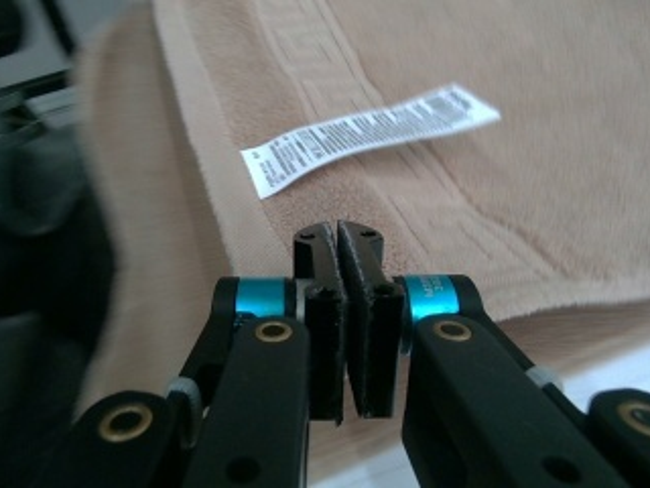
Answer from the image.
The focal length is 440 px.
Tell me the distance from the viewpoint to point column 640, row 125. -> Its depth is about 23.2 centimeters.
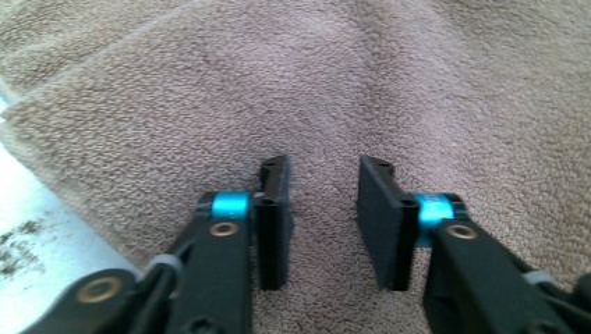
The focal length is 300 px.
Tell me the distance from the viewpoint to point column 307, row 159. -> Its depth is about 10.9 centimeters.
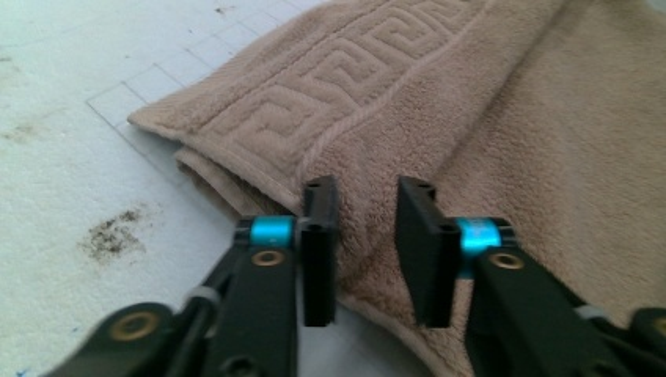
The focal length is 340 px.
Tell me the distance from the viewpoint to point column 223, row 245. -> Its depth is about 13.2 centimeters.
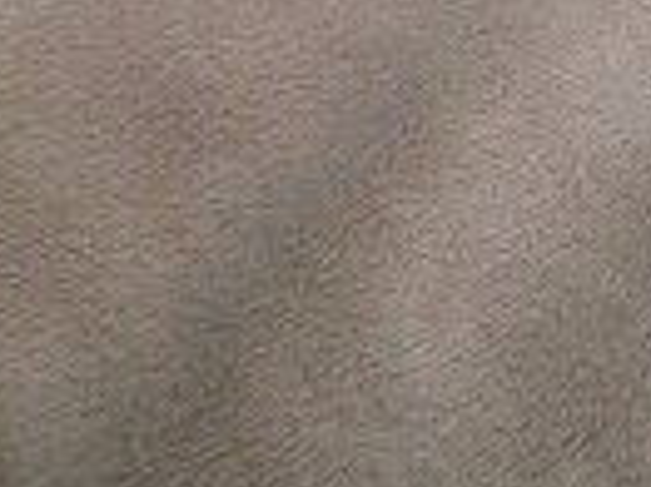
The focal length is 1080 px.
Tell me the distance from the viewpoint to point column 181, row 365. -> Its depth is about 18.6 centimeters.
